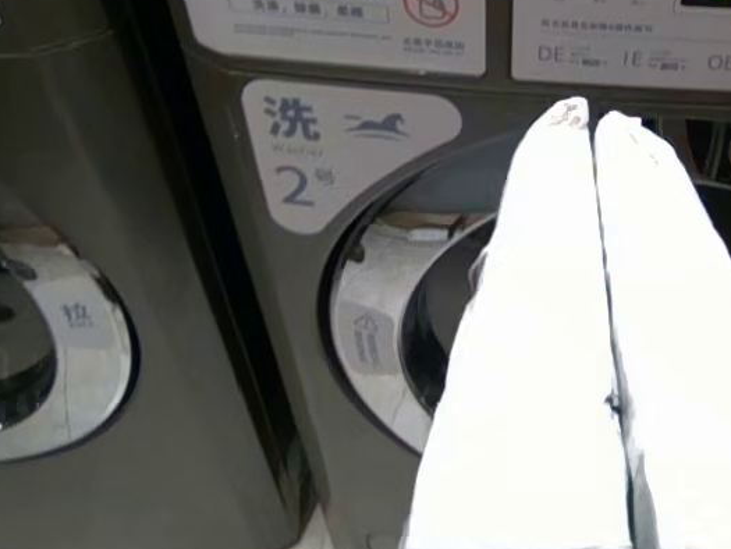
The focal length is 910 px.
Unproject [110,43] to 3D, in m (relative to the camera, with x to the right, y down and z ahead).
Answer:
(-0.171, -0.158, 0.649)

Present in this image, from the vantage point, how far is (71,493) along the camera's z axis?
1.151 metres

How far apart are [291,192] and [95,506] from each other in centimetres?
64.9

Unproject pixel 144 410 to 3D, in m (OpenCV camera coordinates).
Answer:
(-0.218, 0.135, 0.989)

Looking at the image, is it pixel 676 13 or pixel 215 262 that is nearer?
pixel 676 13

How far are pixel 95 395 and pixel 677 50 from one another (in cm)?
67.6

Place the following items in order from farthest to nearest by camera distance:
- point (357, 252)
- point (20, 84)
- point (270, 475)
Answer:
point (270, 475), point (357, 252), point (20, 84)

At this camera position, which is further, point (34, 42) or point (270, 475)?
point (270, 475)

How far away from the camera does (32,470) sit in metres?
1.112

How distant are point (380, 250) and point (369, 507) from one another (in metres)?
0.458

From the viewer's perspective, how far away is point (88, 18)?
2.059ft

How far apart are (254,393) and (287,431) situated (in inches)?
5.77

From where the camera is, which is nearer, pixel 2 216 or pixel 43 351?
pixel 2 216

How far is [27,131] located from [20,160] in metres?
0.033

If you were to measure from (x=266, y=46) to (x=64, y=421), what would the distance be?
0.566 metres

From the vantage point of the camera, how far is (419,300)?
0.771 metres

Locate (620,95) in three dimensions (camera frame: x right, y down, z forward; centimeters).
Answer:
(15.8, -11.1, 54.8)

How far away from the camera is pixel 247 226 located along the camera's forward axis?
74.2cm

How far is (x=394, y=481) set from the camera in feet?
3.312

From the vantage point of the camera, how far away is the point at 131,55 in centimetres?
66.4

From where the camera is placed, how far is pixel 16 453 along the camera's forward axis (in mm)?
1062

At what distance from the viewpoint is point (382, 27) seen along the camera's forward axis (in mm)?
546

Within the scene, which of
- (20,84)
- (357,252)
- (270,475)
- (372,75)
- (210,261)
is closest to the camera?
(372,75)
